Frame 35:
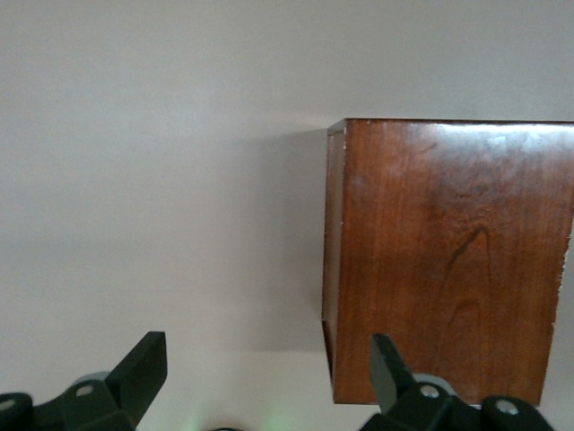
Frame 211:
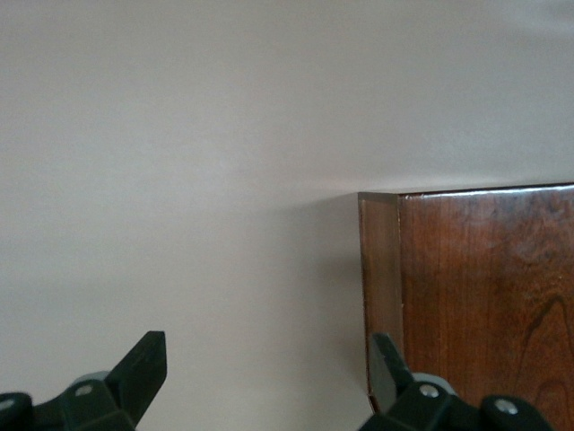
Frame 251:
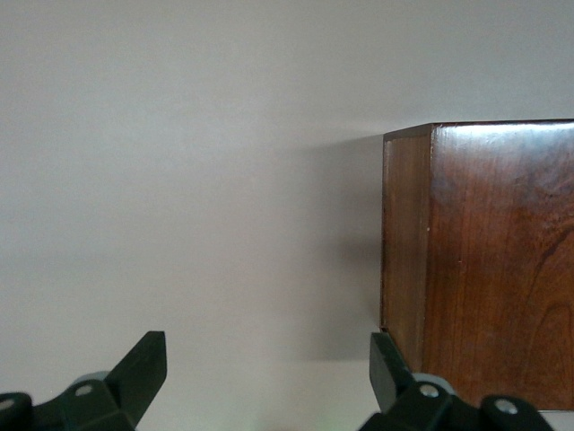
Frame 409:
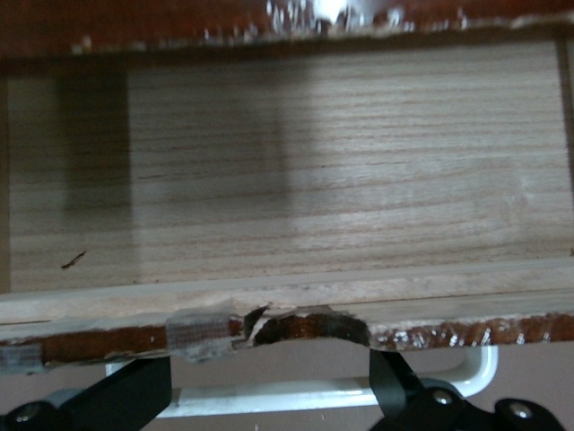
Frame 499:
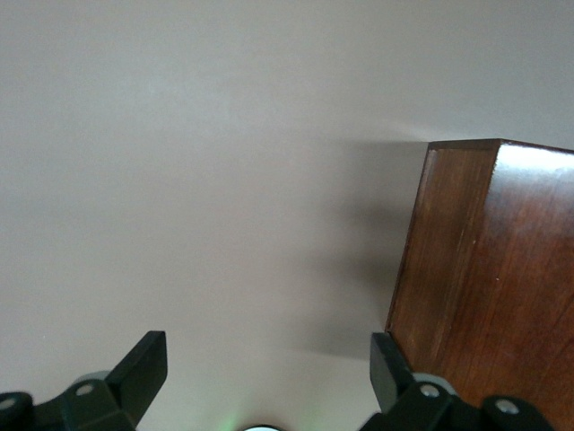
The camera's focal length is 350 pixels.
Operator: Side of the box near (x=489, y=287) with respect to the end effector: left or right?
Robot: Right
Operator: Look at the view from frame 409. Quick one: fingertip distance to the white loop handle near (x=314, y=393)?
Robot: 0.050 m
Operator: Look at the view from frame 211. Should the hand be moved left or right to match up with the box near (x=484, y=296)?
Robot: Right
